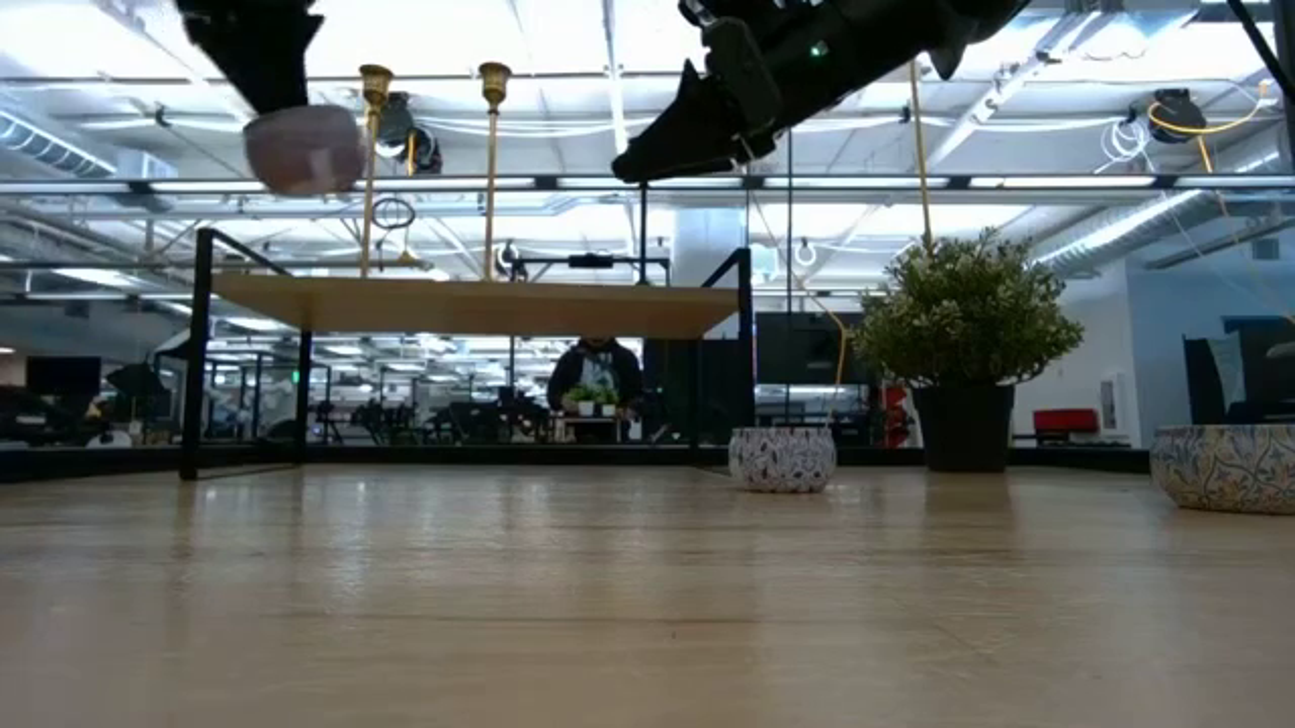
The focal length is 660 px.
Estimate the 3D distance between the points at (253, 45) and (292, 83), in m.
0.03
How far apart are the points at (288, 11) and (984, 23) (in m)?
0.40
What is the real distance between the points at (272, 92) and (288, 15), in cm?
4.4
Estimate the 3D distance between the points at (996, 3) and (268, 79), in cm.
41.9
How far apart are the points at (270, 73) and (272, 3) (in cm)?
4.0
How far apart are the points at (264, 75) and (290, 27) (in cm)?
3.5
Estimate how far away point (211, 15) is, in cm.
36.9
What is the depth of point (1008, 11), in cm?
39.7
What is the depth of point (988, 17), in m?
0.40
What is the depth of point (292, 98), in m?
0.38
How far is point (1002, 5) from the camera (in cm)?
38.6
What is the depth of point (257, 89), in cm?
36.8
